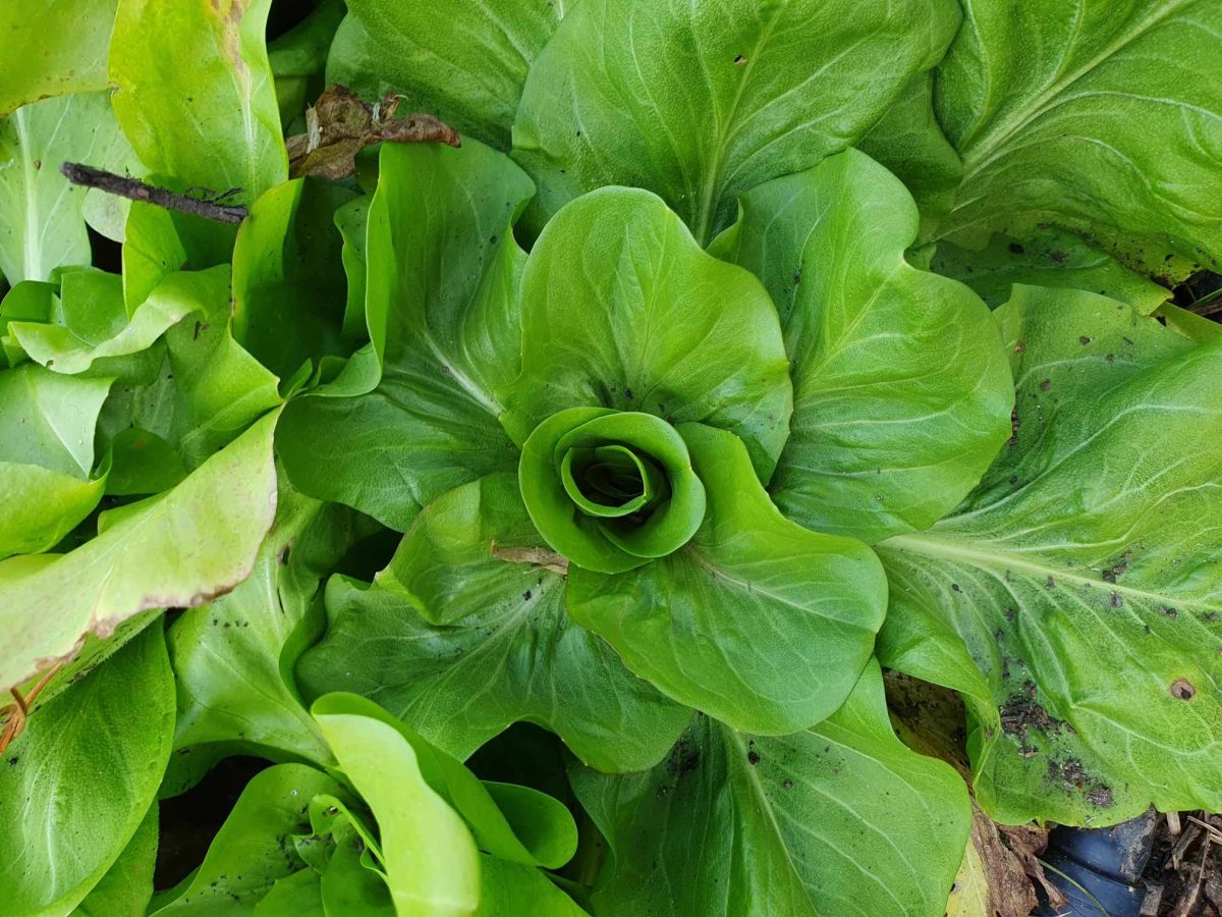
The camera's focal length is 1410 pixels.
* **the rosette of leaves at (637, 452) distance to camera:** 0.490 m
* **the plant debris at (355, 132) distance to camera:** 0.488 m
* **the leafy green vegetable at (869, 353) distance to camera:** 0.466 m
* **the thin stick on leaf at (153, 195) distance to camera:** 0.458 m
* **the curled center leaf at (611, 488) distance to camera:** 0.516 m
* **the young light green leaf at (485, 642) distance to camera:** 0.511 m
